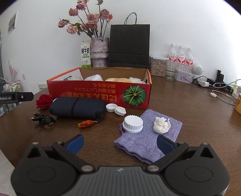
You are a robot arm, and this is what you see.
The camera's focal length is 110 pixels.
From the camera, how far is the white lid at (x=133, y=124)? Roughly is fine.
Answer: about 210mm
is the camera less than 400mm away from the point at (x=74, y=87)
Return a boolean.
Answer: true
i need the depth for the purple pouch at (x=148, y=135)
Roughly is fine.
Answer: about 204mm
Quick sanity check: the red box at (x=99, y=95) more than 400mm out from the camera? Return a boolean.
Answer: false
